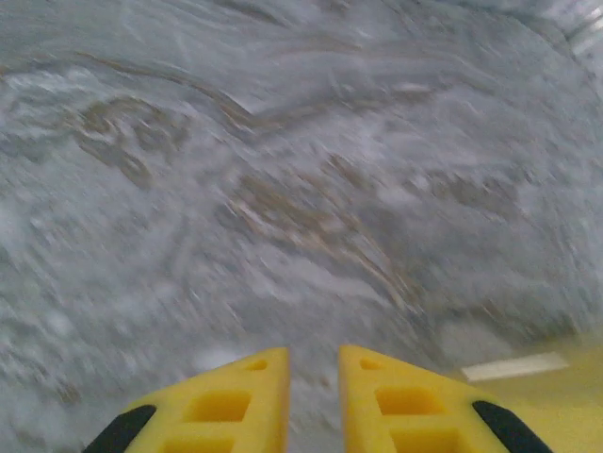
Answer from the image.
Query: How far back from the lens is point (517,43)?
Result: I'd say 472 millimeters.
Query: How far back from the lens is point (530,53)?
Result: I'd say 483 millimeters.
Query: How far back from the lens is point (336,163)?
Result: I'd say 241 millimeters.
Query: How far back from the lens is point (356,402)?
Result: I'd say 63 millimeters.
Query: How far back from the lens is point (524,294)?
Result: I'd say 294 millimeters.
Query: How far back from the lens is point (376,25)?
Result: I'd say 322 millimeters.
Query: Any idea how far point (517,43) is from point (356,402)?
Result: roughly 555 millimeters
